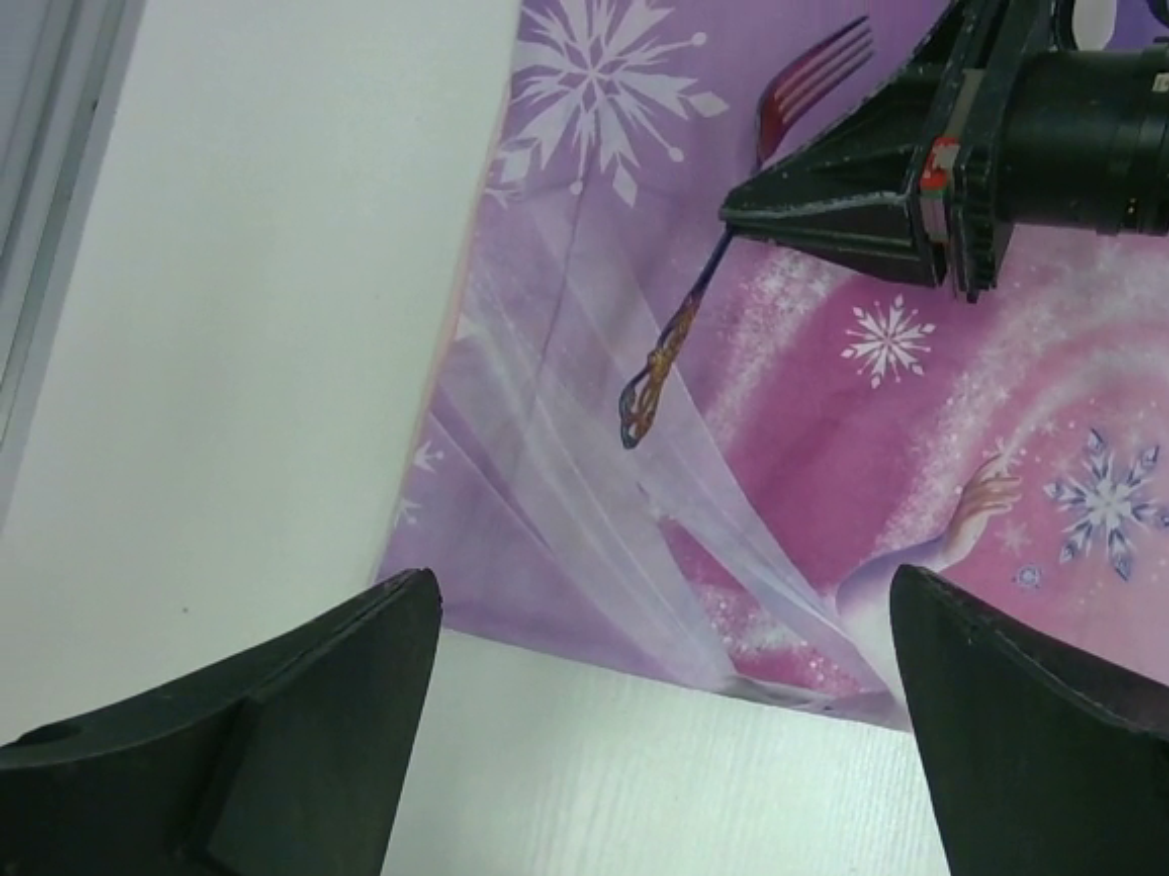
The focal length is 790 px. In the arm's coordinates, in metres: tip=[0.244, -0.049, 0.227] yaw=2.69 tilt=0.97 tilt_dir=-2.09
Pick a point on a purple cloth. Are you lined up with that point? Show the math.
Purple cloth: at (1048, 444)
Spot straight below the gripper: (628, 572)
Offset right in the image ~ 0.196 m
Offset up in the image ~ 0.057 m
Image right, in the arm's axes = (cos(yaw), sin(yaw)) = (cos(2.69), sin(2.69)) = (-0.900, 0.436)
Image up, in the arm's axes = (-sin(yaw), cos(yaw)) = (-0.436, -0.900)
Move = offset right * image right + offset up * image up = 0.196 * (-0.900, 0.436) + 0.057 * (-0.436, -0.900) = (-0.201, 0.034) m
Goal = tip + move = (0.244, -0.049) + (-0.201, 0.034) = (0.043, -0.015) m
Distance to move = sqrt((-0.201)**2 + 0.034**2) = 0.204 m
Lined up (within 0.02 m)? 0.204 >= 0.02, so no
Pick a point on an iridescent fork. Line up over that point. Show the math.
Iridescent fork: at (838, 55)
Spot straight below the gripper: (628, 572)
Offset right in the image ~ 0.100 m
Offset up in the image ~ 0.244 m
Image right, in the arm's axes = (cos(yaw), sin(yaw)) = (cos(2.69), sin(2.69)) = (-0.900, 0.436)
Image up, in the arm's axes = (-sin(yaw), cos(yaw)) = (-0.436, -0.900)
Move = offset right * image right + offset up * image up = 0.100 * (-0.900, 0.436) + 0.244 * (-0.436, -0.900) = (-0.196, -0.176) m
Goal = tip + move = (0.244, -0.049) + (-0.196, -0.176) = (0.048, -0.225) m
Distance to move = sqrt((-0.196)**2 + (-0.176)**2) = 0.263 m
Lined up to begin with (within 0.02 m)? 0.263 >= 0.02, so no
